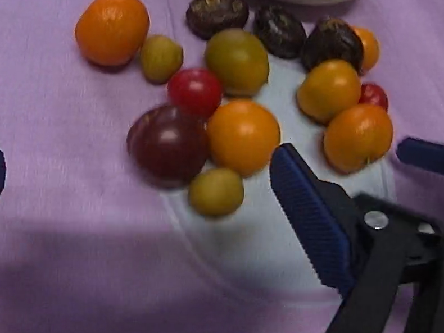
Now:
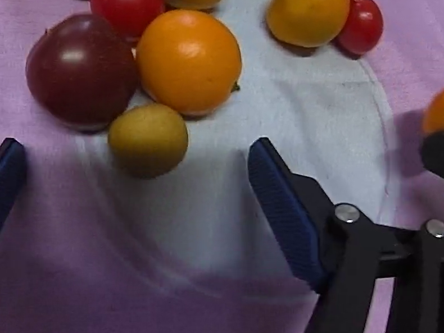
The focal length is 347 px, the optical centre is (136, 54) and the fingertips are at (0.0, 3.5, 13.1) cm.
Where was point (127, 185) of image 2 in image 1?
[201, 225]
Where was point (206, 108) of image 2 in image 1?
[257, 169]
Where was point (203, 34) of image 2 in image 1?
[255, 118]
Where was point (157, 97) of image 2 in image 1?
[221, 162]
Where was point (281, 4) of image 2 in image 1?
[307, 90]
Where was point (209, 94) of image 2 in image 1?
[259, 159]
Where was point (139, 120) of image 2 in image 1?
[212, 180]
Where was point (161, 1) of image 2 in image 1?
[221, 91]
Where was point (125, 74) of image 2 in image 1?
[201, 148]
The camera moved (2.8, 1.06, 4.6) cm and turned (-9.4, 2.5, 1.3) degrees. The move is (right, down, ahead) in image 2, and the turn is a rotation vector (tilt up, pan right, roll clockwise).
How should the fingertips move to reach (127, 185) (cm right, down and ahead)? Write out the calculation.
In image 1: (201, 225)
Lens distortion: too large to triangulate
Depth by eye ≈ 11.7 cm
Right of the camera ≈ -0.3 cm
Down from the camera ≈ 4.6 cm
Offset = (right, down, depth) - fingertips = (-0.3, 4.6, 11.7) - (0.0, 3.5, 13.1) = (-0.3, 1.1, -1.4) cm
Between the fingers? yes
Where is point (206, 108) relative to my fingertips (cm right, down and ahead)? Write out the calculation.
In image 1: (257, 169)
Lens distortion: too large to triangulate
Depth by eye ≈ 12.1 cm
Right of the camera = (x - centre x) · depth / focal length = (206 - 136) · 12.1 / 347 = 2.4 cm
Down from the camera = (y - centre y) · depth / focal length = (108 - 54) · 12.1 / 347 = 1.9 cm
Offset = (right, down, depth) - fingertips = (2.4, 1.9, 12.1) - (0.0, 3.5, 13.1) = (2.4, -1.6, -1.0) cm
Between the fingers? maybe
